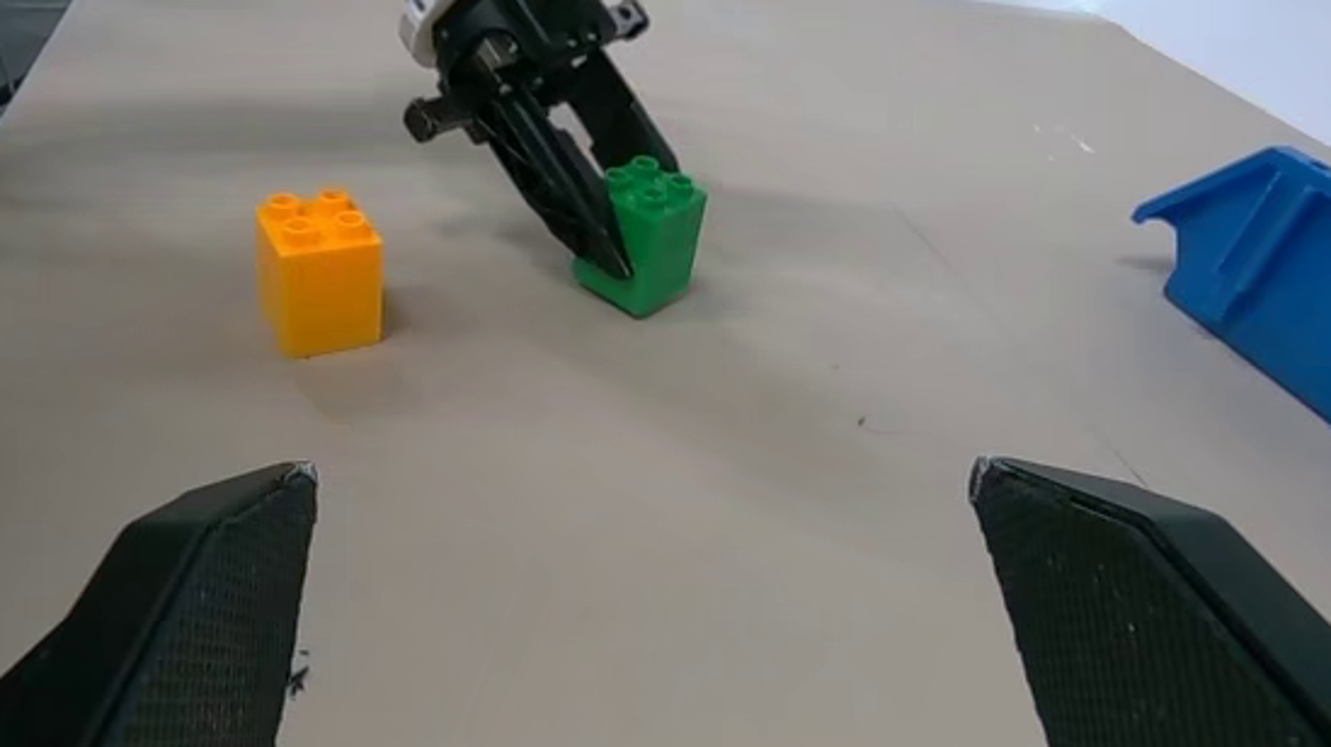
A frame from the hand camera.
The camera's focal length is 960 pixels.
Question: Find the upright yellow-orange cube. Give the pixel, then the depth in mm.
Answer: (318, 270), 282 mm

